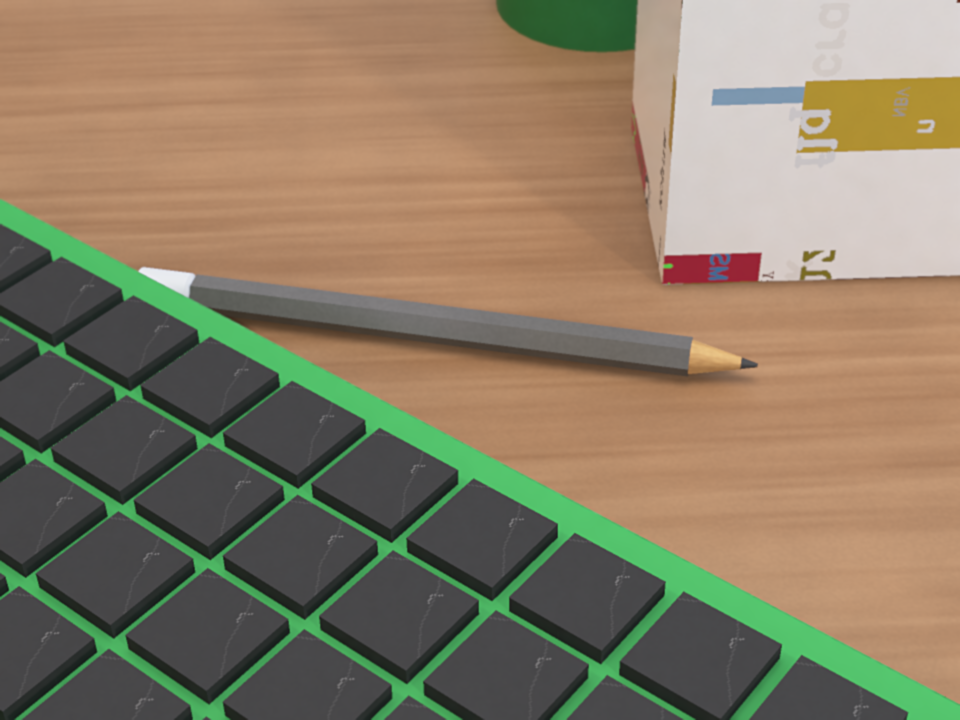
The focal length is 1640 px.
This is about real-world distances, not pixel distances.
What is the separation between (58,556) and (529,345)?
0.095 meters

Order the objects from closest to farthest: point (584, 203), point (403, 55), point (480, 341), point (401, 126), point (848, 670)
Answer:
point (848, 670) < point (480, 341) < point (584, 203) < point (401, 126) < point (403, 55)

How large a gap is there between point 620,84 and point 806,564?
0.150 m

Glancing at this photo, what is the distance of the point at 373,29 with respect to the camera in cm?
39.6

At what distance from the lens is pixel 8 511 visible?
9.74 inches

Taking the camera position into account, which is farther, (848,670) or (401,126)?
(401,126)

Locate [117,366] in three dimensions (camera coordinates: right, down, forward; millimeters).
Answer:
(-60, 1, 273)

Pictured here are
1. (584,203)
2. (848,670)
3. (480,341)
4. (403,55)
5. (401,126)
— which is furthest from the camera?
(403,55)

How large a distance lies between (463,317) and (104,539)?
0.084 meters

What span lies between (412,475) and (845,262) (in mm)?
107

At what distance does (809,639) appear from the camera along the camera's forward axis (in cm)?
23.0

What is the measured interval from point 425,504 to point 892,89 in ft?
0.374

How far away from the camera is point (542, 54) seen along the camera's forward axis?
386 mm

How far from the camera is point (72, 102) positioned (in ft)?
1.219

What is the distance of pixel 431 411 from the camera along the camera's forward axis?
11.38 inches

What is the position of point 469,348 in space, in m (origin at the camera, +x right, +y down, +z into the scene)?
(-0.002, -0.002, 0.302)

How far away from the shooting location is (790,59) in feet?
0.935

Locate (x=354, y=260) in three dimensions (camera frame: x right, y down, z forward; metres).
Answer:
(-0.025, -0.020, 0.324)

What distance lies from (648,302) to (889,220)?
0.155 ft

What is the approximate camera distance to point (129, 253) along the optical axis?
1.072 ft

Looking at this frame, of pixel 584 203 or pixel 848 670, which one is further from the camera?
pixel 584 203

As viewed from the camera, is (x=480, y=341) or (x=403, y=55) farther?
(x=403, y=55)

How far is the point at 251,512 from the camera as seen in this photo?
0.247 metres
